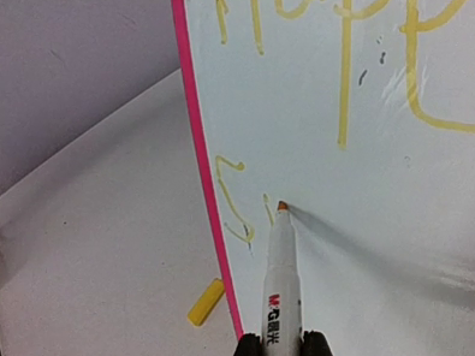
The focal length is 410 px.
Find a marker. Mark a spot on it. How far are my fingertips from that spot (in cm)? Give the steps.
Where the fingertips would meet: at (293, 346), depth: about 9.4 cm
Marker: at (280, 270), depth: about 11.8 cm
Ahead = object depth - fingertip depth = 11.8 - 9.4 = 2.4 cm
Right of the fingertips: about -0.3 cm
Down from the fingertips: about -1.3 cm
Straight-line distance = sqrt(ahead^2 + right^2 + down^2) = sqrt(2.4^2 + (-0.3)^2 + (-1.3)^2) = 2.7 cm
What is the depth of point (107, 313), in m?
0.324
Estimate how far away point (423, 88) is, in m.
0.098
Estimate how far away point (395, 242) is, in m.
0.124
